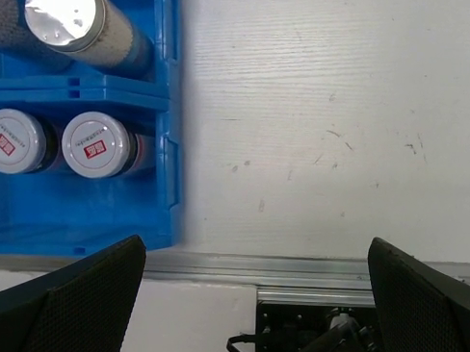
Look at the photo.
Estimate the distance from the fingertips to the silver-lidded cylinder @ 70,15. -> 0.25 m from the fingertips.
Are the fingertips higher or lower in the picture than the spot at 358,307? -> The fingertips are higher in the picture.
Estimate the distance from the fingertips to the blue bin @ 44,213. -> 0.41 m from the fingertips.
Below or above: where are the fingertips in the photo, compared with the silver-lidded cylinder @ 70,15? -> In the photo, the fingertips are below the silver-lidded cylinder @ 70,15.
